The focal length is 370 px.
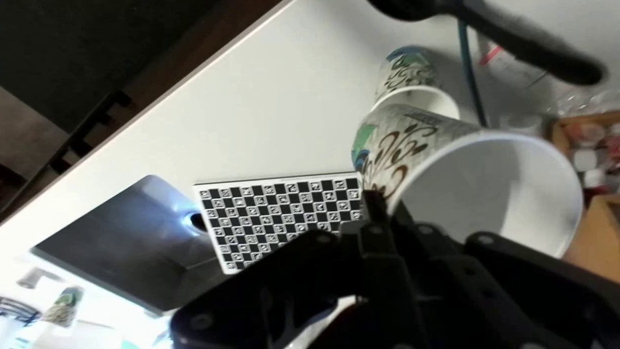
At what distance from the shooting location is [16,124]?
5.616ft

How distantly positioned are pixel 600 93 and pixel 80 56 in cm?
171.6

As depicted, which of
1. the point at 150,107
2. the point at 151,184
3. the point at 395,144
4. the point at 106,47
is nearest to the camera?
the point at 395,144

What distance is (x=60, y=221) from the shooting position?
2.692 feet

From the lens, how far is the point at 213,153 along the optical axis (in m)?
0.587

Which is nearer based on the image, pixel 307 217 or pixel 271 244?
pixel 307 217

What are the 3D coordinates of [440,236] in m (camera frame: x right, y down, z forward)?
(0.044, 0.021, 0.125)

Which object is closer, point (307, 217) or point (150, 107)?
point (150, 107)

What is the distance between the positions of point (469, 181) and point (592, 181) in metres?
0.335

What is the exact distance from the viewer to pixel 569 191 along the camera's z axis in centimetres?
16.6

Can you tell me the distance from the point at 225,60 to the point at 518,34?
1.113ft

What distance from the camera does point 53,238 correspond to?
0.955 m

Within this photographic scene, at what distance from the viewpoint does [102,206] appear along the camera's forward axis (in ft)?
2.855

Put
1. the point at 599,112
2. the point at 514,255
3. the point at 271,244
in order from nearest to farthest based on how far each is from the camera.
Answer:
the point at 514,255
the point at 599,112
the point at 271,244

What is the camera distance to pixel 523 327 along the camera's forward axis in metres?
0.075

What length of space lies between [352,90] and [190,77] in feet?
0.716

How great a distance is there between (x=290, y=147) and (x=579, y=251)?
1.279 ft

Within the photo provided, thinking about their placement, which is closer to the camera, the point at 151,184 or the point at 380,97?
the point at 380,97

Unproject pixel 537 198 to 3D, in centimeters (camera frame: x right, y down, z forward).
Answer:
(11.4, 1.2, 18.3)

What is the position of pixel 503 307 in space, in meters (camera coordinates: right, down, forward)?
(0.044, 0.030, 0.082)

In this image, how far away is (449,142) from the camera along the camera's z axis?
147 mm

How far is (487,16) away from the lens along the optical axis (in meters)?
0.388
